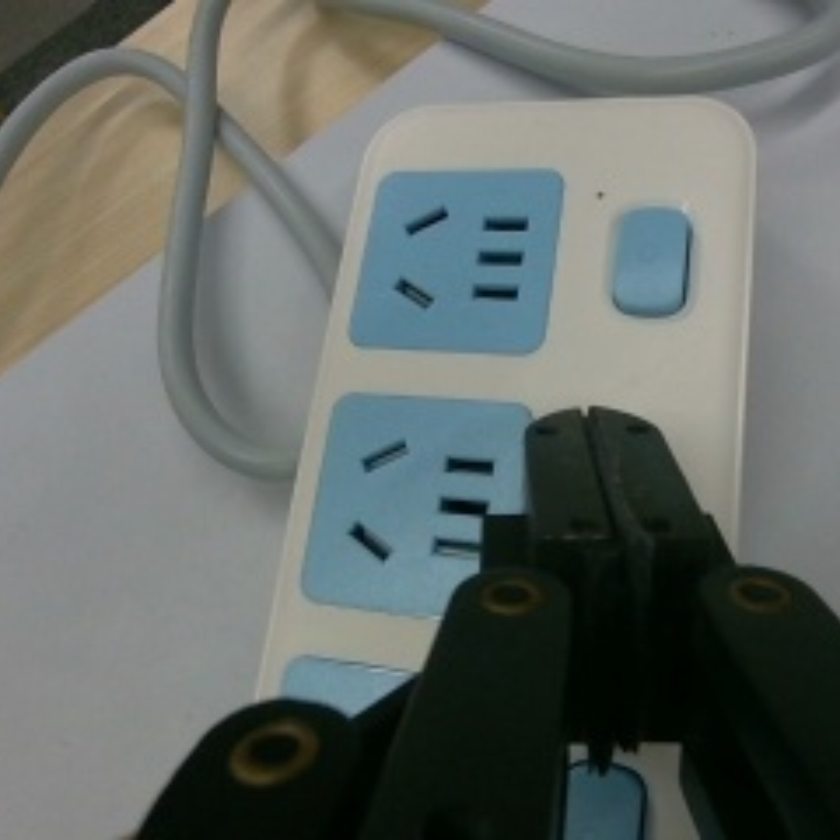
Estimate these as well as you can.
[request] How wide does the hand have to open to take the blue switch seen at (649, 260) (cm)? A rough figure will do.
[reply] Looks like 1 cm.
[request] What's the camera's distance to the blue switch seen at (649, 260) (cm)? A rough figure will do.
[reply] It's about 12 cm away.
[request] What depth does the camera see the power strip seen at (691, 369) at (cm)? A rough figure will do.
[reply] Maybe 12 cm.
